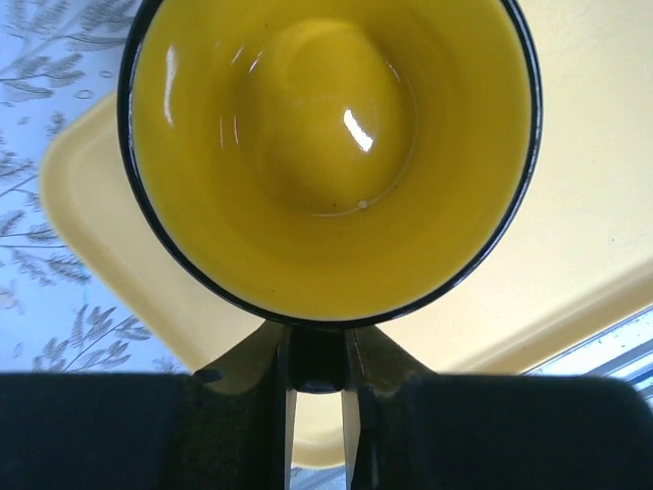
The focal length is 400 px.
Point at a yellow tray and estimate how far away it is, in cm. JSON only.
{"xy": [569, 270], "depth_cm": 20.3}
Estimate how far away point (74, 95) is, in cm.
16.5
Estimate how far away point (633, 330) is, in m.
0.221
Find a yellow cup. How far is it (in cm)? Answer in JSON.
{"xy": [330, 155], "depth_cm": 13.3}
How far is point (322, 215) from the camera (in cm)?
13.7
